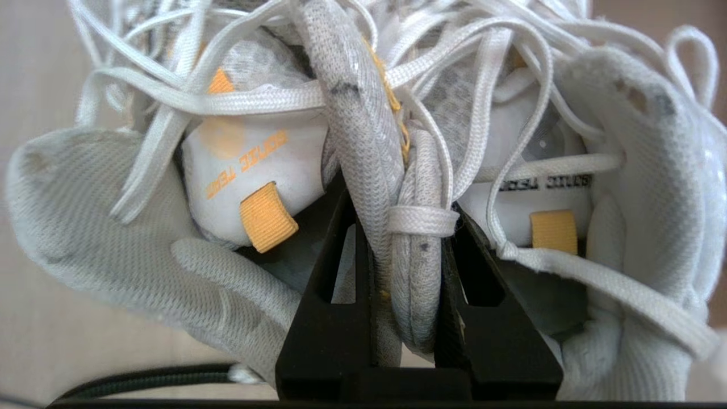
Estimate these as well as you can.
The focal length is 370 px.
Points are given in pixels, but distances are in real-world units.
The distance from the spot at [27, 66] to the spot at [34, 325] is 274 millimetres.
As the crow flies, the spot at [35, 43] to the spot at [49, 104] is 59 millimetres.
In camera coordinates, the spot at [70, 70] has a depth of 371 millimetres.
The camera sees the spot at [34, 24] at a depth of 360 millimetres.
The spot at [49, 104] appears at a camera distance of 374 millimetres.
